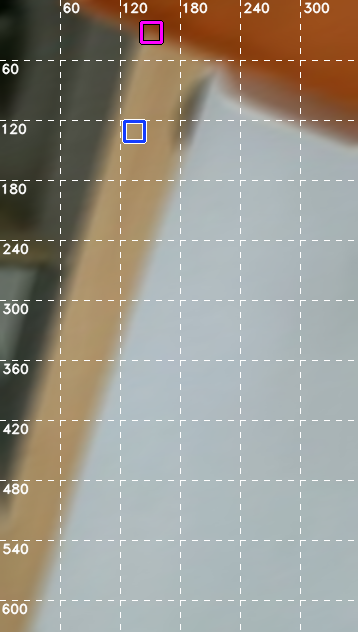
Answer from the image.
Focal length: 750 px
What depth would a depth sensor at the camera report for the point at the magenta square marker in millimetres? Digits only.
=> 210
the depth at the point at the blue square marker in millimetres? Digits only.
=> 462
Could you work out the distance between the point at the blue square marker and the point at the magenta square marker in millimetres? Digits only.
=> 255
